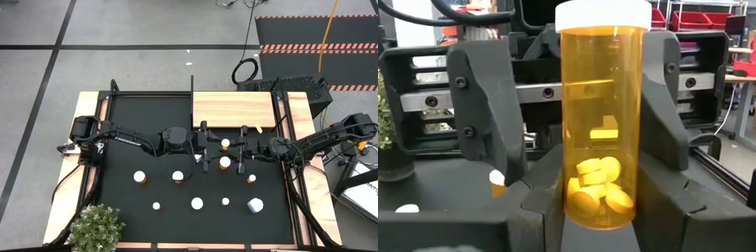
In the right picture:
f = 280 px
Q: check: width of the orange white-capped pill bottle at (601, 113) < 1 cm?
A: nope
Q: Depth to the orange white-capped pill bottle at (601, 113), please. (Unit: cm)
A: approx. 7.8 cm
Q: What's the biggest dimension of the orange white-capped pill bottle at (601, 113) (cm)?
A: approx. 5.8 cm
